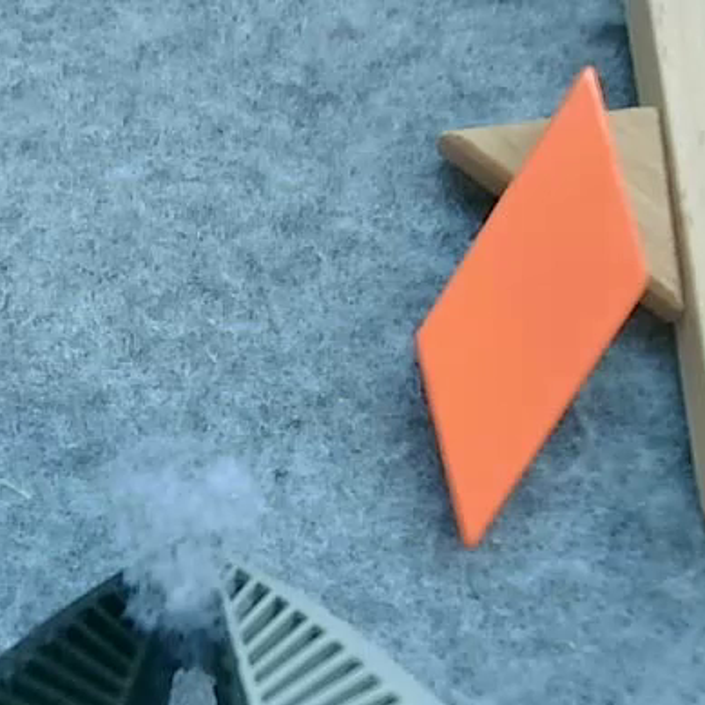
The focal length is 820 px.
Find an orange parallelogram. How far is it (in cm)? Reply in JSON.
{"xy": [535, 312], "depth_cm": 11.6}
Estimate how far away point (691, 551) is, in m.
0.12
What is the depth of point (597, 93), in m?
0.11
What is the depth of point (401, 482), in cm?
12.8
